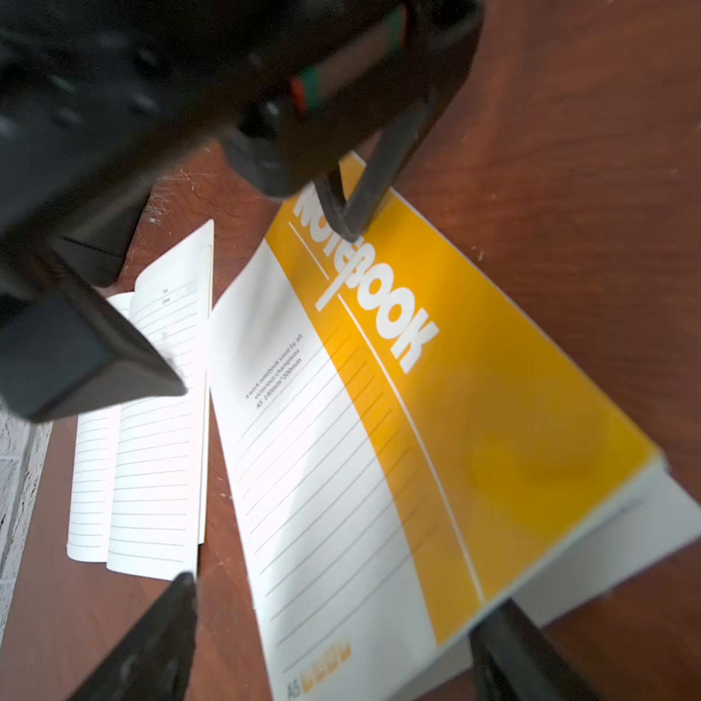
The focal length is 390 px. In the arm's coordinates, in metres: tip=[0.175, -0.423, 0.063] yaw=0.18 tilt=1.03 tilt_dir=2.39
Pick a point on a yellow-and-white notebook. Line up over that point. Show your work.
Yellow-and-white notebook: pixel (446, 478)
Going straight down, the gripper lands at: (434, 559)
Error right in the image ~ 0.007 m
Error up in the image ~ 0.023 m
Image right, in the arm's axes = (cos(yaw), sin(yaw)) = (cos(0.18), sin(0.18)) = (0.984, 0.179)
Image up, in the arm's axes = (-sin(yaw), cos(yaw)) = (-0.179, 0.984)
Move = error right * image right + error up * image up = 0.007 * (0.984, 0.179) + 0.023 * (-0.179, 0.984) = (0.003, 0.024) m
Target = tip + move = (0.175, -0.423) + (0.003, 0.024) = (0.178, -0.399) m
Length of the move = sqrt(0.003**2 + 0.024**2) = 0.024 m
Already lined up (within 0.02 m)? 0.024 >= 0.02, so no
